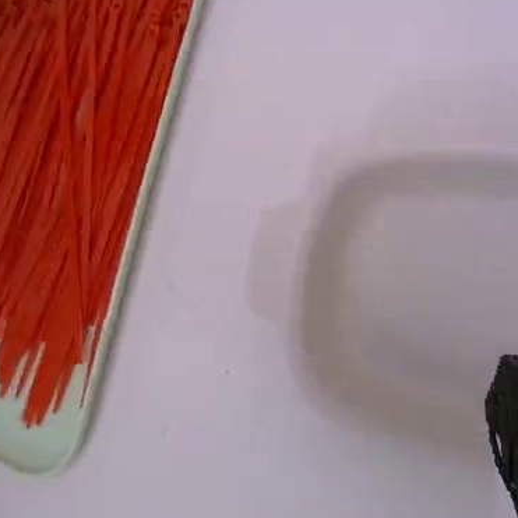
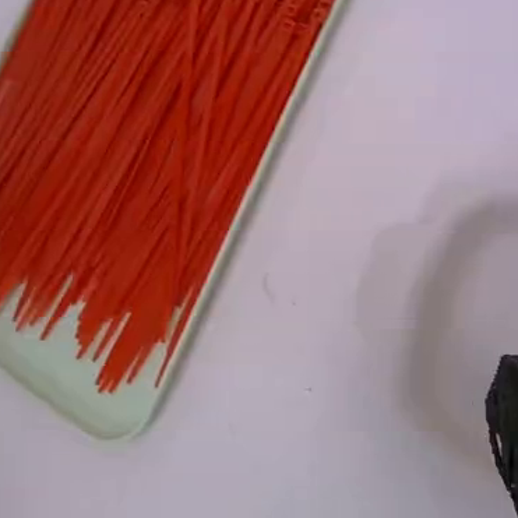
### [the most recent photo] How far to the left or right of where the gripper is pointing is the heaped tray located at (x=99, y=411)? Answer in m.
left 0.084 metres

